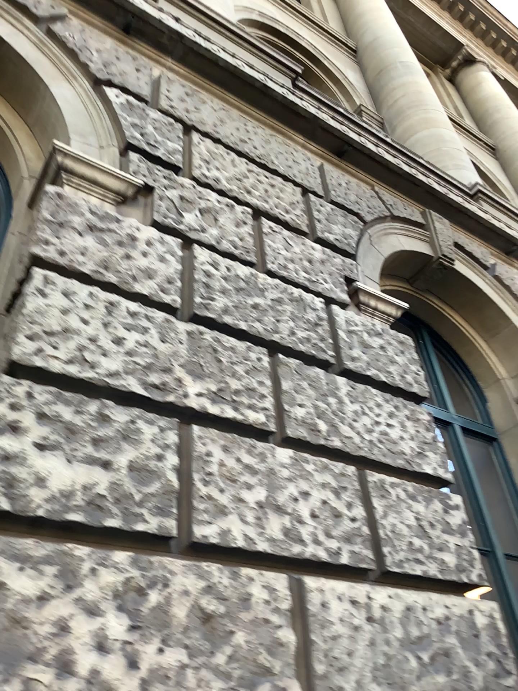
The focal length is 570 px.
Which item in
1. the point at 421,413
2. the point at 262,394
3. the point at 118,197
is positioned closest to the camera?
the point at 262,394

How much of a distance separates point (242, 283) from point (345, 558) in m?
1.37

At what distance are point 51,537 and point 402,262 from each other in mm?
3712

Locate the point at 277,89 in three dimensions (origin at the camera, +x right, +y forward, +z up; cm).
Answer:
(15, 432, 188)

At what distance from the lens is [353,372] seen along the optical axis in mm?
2980

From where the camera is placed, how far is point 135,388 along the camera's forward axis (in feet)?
6.96

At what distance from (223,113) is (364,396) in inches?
86.6

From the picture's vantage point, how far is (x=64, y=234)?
2.35m

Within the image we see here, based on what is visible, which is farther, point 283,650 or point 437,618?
point 437,618

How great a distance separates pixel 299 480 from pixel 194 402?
0.54 m

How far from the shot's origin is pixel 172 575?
179 cm

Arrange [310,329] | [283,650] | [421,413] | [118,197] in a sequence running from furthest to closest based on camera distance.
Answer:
[421,413] → [310,329] → [118,197] → [283,650]

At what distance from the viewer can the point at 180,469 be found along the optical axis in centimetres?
206

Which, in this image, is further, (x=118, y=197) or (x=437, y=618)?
(x=118, y=197)

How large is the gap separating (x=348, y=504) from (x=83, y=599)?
1.19 meters

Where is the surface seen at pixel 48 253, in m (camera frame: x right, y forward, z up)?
(-0.83, 2.27, 0.34)

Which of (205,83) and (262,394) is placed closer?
(262,394)

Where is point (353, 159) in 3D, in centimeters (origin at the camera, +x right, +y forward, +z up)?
(79, 475, 149)

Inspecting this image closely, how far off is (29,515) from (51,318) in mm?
725

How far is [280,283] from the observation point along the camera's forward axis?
10.1 ft

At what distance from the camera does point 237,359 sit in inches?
99.7

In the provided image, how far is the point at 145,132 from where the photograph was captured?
318 centimetres

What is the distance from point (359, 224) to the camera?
13.5 ft
